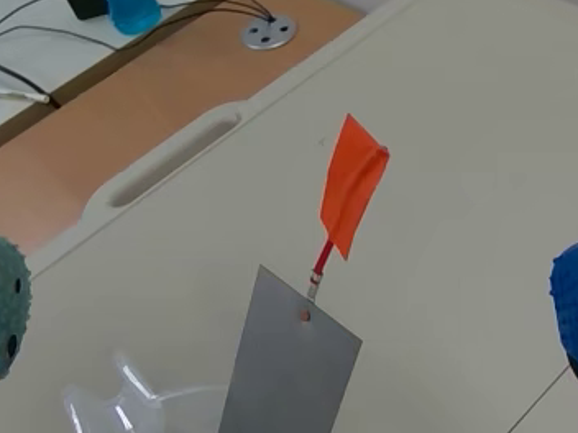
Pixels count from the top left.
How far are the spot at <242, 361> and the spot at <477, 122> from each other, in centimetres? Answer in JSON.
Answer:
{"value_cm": 25.1}
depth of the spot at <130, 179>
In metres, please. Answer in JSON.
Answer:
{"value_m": 0.430}
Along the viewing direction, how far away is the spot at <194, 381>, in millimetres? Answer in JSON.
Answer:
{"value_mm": 324}
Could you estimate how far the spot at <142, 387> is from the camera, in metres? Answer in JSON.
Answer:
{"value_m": 0.237}
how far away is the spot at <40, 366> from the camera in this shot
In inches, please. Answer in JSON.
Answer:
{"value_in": 13.8}
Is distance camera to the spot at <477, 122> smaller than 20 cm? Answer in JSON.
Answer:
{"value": false}
